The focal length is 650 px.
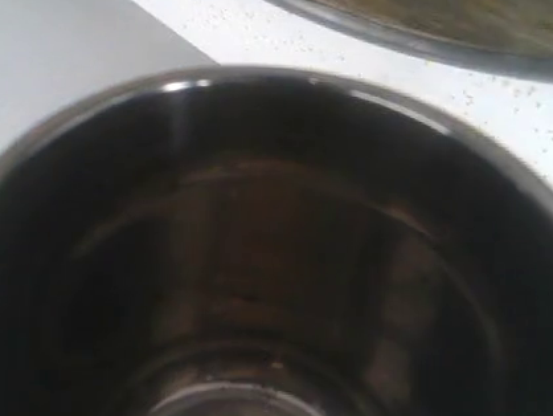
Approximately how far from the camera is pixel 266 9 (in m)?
0.322

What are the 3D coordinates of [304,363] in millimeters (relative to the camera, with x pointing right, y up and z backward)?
(6, -32, -135)

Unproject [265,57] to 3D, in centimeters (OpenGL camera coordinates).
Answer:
(-0.7, 8.8, -38.2)

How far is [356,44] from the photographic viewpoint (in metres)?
0.318

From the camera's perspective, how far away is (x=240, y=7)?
331mm

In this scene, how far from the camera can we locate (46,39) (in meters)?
0.730

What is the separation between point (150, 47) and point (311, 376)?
2.389 ft

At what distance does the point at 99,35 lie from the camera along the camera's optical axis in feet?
2.512

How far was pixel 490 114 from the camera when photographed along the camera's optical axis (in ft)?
1.084

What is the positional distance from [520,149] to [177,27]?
0.210 metres

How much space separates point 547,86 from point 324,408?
201 mm

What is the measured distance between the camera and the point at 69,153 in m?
0.094

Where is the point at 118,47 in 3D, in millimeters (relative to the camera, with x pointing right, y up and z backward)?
(-191, 194, -780)

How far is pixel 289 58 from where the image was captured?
1.217 ft

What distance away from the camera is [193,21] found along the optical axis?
1.246 ft
